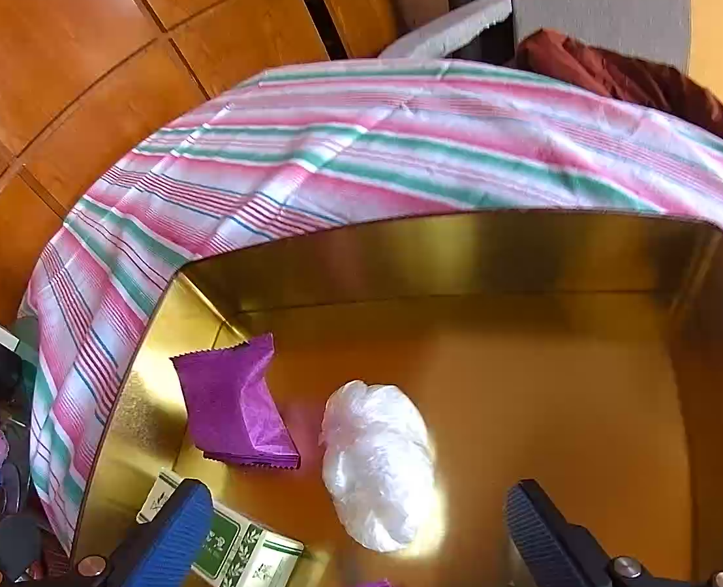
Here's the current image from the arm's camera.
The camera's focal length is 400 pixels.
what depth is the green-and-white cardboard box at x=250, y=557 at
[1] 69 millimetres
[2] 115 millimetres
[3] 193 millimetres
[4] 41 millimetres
2
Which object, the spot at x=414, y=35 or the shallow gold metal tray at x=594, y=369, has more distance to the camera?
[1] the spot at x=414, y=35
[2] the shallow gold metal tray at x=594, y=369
1
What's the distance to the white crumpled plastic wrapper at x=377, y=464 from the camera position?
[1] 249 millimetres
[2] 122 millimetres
2
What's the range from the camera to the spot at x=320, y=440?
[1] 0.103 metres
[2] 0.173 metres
2
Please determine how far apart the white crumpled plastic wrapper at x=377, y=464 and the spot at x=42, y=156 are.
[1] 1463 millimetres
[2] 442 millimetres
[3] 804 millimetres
3
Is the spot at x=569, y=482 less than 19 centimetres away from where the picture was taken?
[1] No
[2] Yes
2
